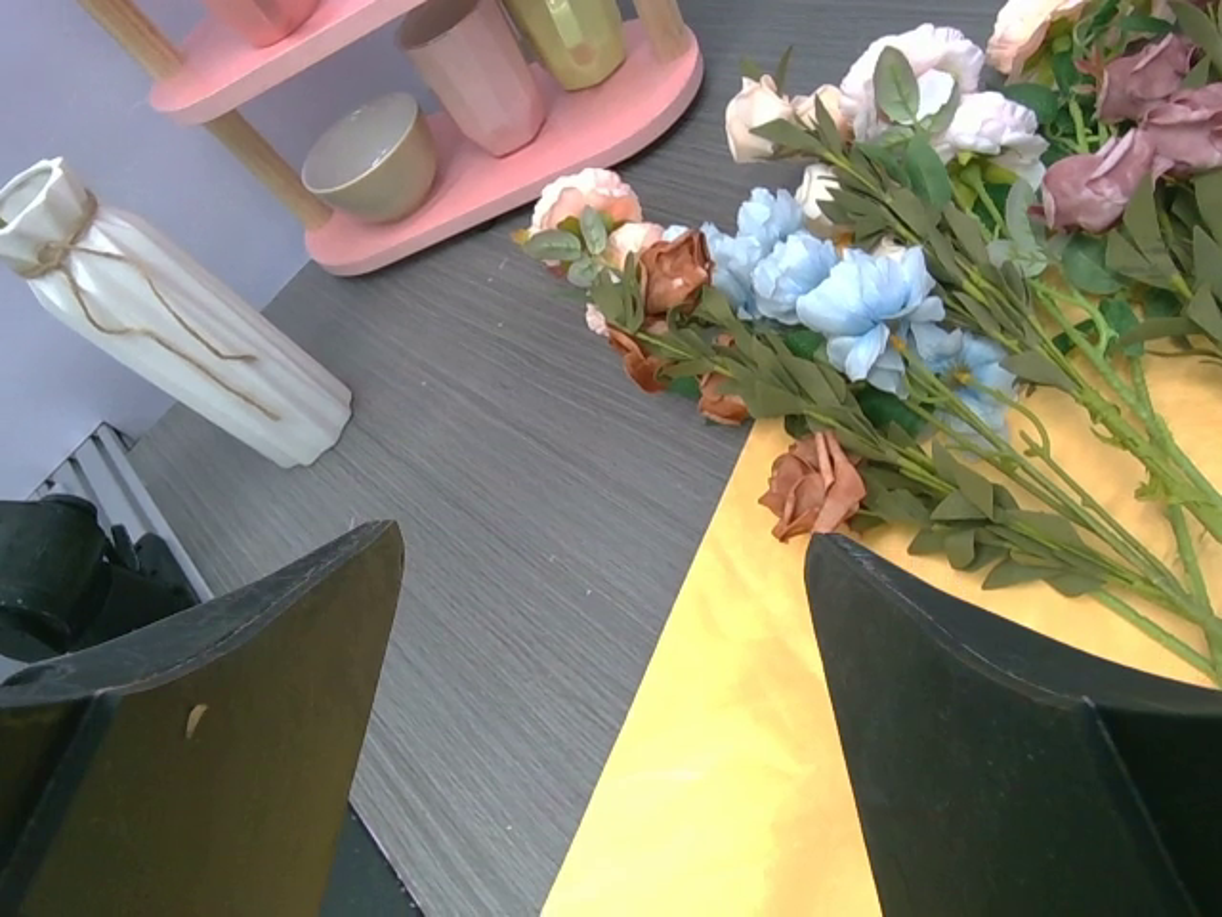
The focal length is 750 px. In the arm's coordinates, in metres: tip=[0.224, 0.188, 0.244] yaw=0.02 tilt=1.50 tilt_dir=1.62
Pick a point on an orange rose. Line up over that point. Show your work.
Orange rose: at (816, 488)
Going straight down, the gripper lands at: (819, 780)
Gap right in the image ≈ 0.026 m
Gap up in the image ≈ 0.103 m
Image right, in the arm's axes = (cos(yaw), sin(yaw)) = (cos(0.02), sin(0.02)) = (1.000, 0.020)
Image up, in the arm's axes = (-sin(yaw), cos(yaw)) = (-0.020, 1.000)
Move = gap right · image right + gap up · image up = 0.026 · (1.000, 0.020) + 0.103 · (-0.020, 1.000) = (0.024, 0.104) m
Target = tip + move = (0.224, 0.188) + (0.024, 0.104) = (0.248, 0.292) m
Distance to move = √(0.024² + 0.104²) = 0.107 m
Lined up before the move (within 0.02 m)? 0.107 ≥ 0.02, so no
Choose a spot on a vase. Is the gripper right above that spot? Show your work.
Vase: at (100, 268)
Going straight down, the gripper lands at: (819, 780)
Gap right in the image ≈ -0.328 m
Gap up in the image ≈ 0.260 m
Image right, in the arm's axes = (cos(yaw), sin(yaw)) = (cos(0.02), sin(0.02)) = (1.000, 0.020)
Image up, in the arm's axes = (-sin(yaw), cos(yaw)) = (-0.020, 1.000)
Move = gap right · image right + gap up · image up = -0.328 · (1.000, 0.020) + 0.260 · (-0.020, 1.000) = (-0.333, 0.253) m
Target = tip + move = (0.224, 0.188) + (-0.333, 0.253) = (-0.109, 0.441) m
Distance to move = √((-0.333)² + 0.253²) = 0.418 m
Lined up (within 0.02 m)? 0.418 ≥ 0.02, so no
